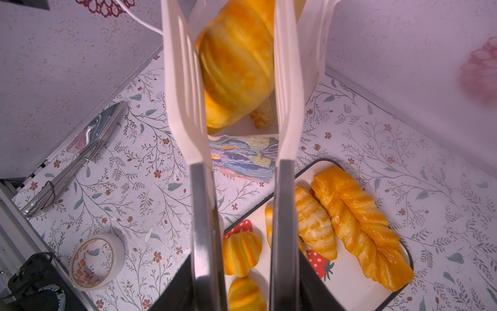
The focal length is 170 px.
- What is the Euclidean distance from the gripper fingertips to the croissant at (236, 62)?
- Approximately 4 inches.
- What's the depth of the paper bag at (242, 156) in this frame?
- Approximately 9 inches.
